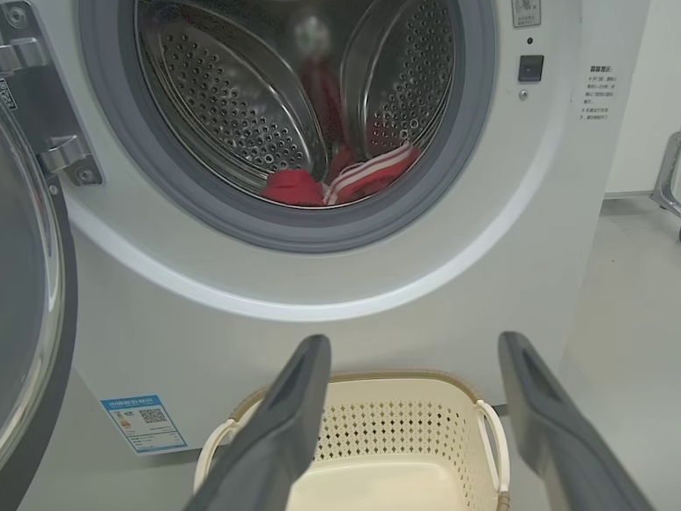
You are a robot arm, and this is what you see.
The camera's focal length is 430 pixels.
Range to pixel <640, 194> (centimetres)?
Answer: 102.8 cm
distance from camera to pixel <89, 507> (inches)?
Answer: 20.8 in
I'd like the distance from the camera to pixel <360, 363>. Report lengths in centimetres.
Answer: 49.0 cm
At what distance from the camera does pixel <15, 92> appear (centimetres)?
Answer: 33.7 cm
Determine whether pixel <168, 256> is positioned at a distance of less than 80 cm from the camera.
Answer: yes
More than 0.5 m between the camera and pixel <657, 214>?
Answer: yes
